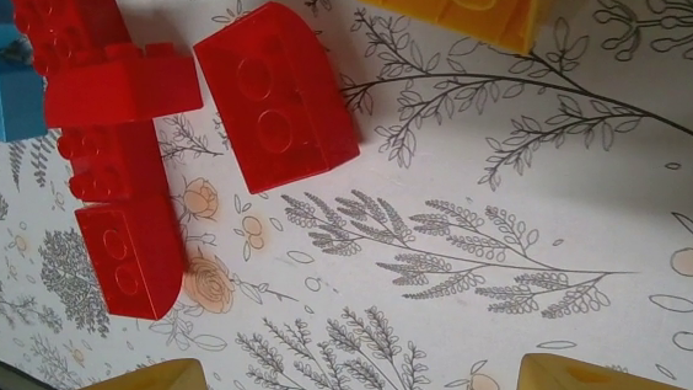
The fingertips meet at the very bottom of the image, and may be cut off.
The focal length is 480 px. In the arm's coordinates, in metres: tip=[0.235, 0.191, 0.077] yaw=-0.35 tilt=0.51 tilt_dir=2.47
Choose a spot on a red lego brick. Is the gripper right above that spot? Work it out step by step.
Red lego brick: at (267, 67)
Going straight down, the gripper lands at: (458, 255)
Offset right in the picture ≈ -0.050 m
Offset up in the picture ≈ 0.057 m
Picture right, in the arm's axes = (cos(yaw), sin(yaw)) = (cos(-0.35), sin(-0.35)) = (0.939, -0.343)
Picture up, in the arm's axes = (-sin(yaw), cos(yaw)) = (0.343, 0.939)
Move = offset right × picture right + offset up × picture up = -0.050 × (0.939, -0.343) + 0.057 × (0.343, 0.939) = (-0.027, 0.071) m
Goal = tip + move = (0.235, 0.191) + (-0.027, 0.071) = (0.208, 0.262) m
Distance to move = √((-0.027)² + 0.071²) = 0.076 m
Lined up (within 0.02 m)? 0.076 ≥ 0.02, so no
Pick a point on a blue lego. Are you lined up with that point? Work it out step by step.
Blue lego: at (1, 91)
Going straight down, the gripper lands at: (458, 255)
Offset right in the picture ≈ -0.192 m
Offset up in the picture ≈ 0.049 m
Picture right, in the arm's axes = (cos(yaw), sin(yaw)) = (cos(-0.35), sin(-0.35)) = (0.939, -0.343)
Picture up, in the arm's axes = (-sin(yaw), cos(yaw)) = (0.343, 0.939)
Move = offset right × picture right + offset up × picture up = -0.192 × (0.939, -0.343) + 0.049 × (0.343, 0.939) = (-0.163, 0.112) m
Goal = tip + move = (0.235, 0.191) + (-0.163, 0.112) = (0.072, 0.303) m
Distance to move = √((-0.163)² + 0.112²) = 0.198 m
Lined up (within 0.02 m)? 0.198 ≥ 0.02, so no
